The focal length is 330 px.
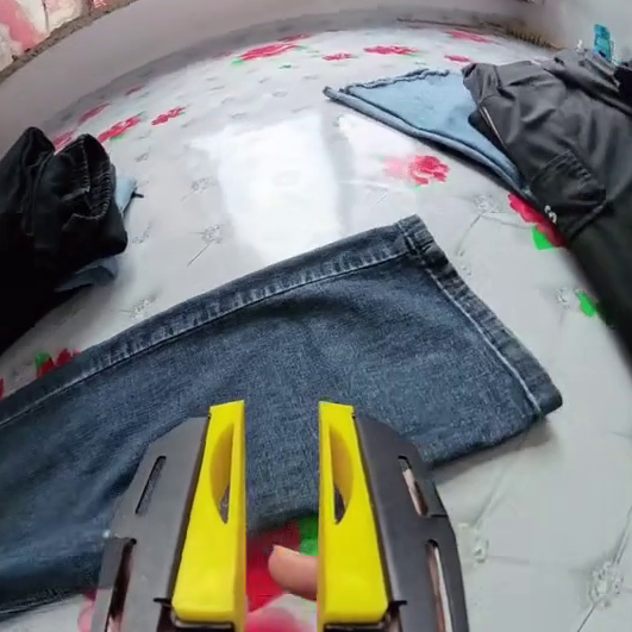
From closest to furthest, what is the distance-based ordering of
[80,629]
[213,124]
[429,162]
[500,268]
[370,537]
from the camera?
1. [370,537]
2. [80,629]
3. [500,268]
4. [429,162]
5. [213,124]

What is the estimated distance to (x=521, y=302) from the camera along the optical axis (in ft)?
0.885

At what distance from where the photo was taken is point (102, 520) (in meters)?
0.185

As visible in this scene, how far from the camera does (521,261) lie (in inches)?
11.75

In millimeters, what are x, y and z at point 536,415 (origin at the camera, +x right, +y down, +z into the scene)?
(152, 56, 196)

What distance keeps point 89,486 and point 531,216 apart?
20.10 inches

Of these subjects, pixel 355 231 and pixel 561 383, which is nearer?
pixel 561 383

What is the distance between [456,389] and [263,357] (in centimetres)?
14.5

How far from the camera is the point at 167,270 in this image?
345 mm

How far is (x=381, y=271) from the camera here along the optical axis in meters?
0.289

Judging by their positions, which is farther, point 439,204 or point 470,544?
point 439,204

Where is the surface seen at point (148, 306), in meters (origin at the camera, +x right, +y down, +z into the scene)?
(-0.169, -0.017, 0.318)

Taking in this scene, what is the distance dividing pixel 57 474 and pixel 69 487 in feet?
0.070

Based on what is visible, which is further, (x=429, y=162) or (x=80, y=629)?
(x=429, y=162)

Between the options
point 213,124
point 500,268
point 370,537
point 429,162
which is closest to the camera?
point 370,537

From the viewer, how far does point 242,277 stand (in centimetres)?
30.0

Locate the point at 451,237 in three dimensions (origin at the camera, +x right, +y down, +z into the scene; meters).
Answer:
(0.132, -0.081, 0.322)

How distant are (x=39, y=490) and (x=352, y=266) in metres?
0.348

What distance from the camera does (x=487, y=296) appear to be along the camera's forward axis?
0.905ft

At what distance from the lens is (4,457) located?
222 mm

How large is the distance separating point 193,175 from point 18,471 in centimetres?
44.4

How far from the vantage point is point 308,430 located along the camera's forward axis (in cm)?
21.7

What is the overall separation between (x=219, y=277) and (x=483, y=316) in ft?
0.783
